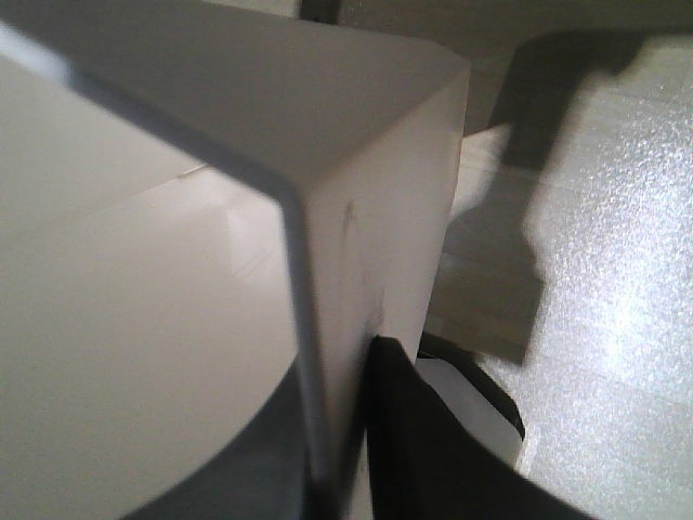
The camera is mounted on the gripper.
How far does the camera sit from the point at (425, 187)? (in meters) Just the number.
0.18

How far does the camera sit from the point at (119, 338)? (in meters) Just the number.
0.30

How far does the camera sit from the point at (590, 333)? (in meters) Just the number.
0.69

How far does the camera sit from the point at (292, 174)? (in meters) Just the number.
0.08

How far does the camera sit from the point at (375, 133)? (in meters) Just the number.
0.11

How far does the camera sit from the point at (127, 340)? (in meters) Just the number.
0.30

